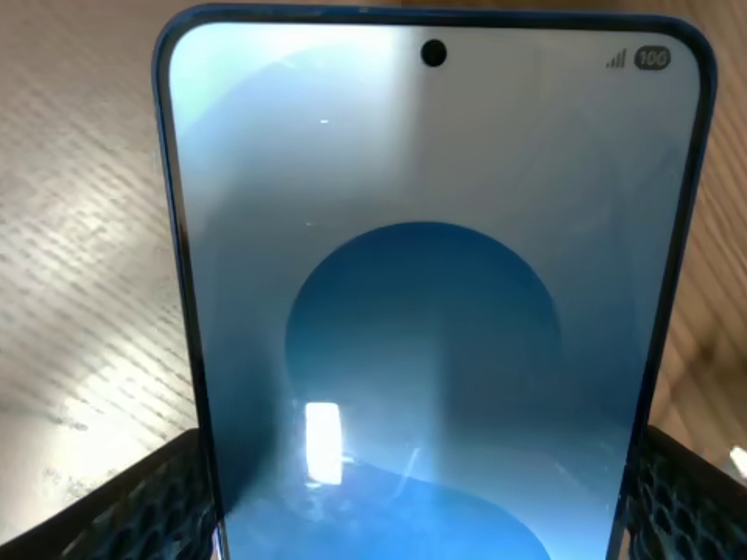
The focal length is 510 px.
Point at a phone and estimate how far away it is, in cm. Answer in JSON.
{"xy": [431, 162], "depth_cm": 7.2}
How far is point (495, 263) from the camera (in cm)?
7.6
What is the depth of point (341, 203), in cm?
7.4
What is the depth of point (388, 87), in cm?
6.9
